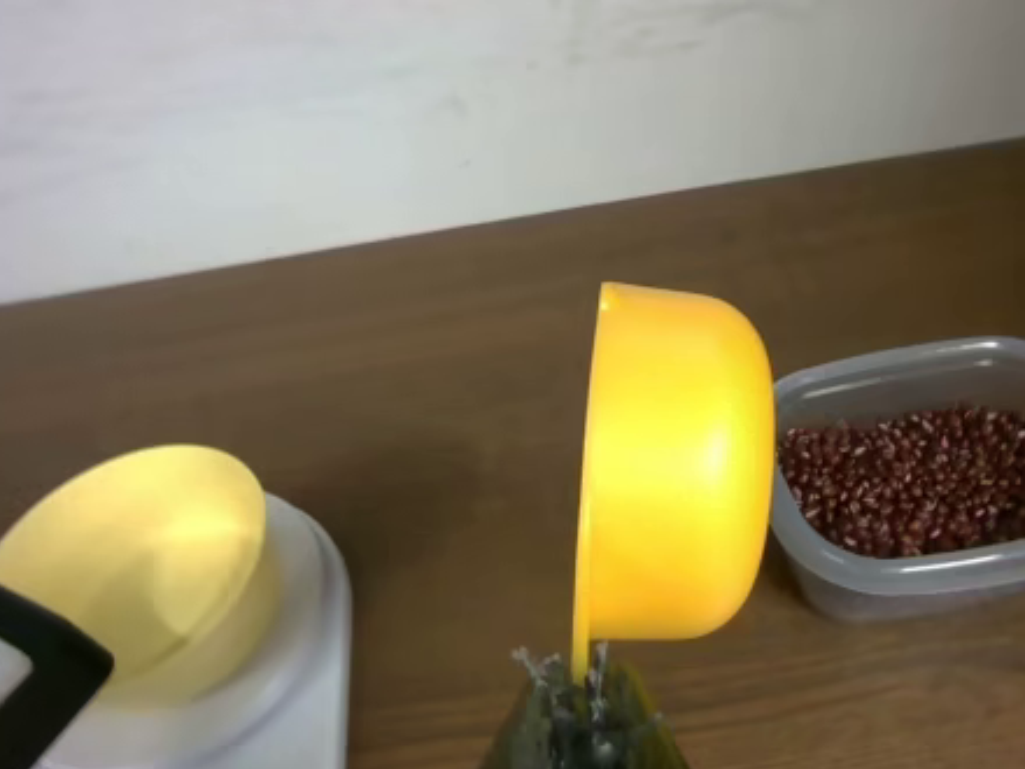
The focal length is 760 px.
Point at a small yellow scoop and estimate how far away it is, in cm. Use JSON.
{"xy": [676, 474], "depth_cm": 9.4}
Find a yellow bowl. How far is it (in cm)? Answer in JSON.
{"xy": [131, 551], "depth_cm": 35.7}
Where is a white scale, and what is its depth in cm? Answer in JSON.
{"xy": [220, 767], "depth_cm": 30.9}
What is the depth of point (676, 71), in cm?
54.7
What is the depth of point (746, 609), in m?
0.362
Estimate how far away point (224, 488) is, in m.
0.348
